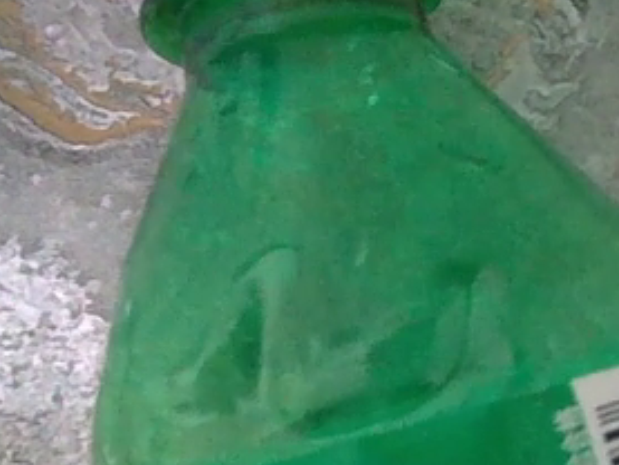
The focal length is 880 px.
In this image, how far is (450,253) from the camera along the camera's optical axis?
0.217 ft

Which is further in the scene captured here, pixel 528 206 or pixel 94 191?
pixel 94 191

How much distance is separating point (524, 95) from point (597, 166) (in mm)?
14

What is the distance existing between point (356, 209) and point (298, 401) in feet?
0.052

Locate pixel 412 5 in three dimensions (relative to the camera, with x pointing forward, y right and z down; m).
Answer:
(0.086, 0.010, -0.022)

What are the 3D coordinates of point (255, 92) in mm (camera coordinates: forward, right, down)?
(78, -4, -12)

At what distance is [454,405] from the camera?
60 millimetres

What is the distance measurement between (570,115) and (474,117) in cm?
4.2

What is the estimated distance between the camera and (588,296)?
2.60 inches

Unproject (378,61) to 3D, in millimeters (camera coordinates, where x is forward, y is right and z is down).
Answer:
(78, 6, -15)

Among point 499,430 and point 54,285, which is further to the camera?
point 54,285

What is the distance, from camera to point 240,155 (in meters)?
0.075

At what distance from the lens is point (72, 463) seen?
0.127 m

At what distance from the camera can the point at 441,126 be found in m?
0.073

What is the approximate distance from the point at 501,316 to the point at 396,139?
1.8 cm

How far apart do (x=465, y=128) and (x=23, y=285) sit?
0.078 m

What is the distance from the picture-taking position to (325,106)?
75mm

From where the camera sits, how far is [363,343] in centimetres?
6.3

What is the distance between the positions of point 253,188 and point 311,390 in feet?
0.060

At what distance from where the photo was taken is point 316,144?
73mm
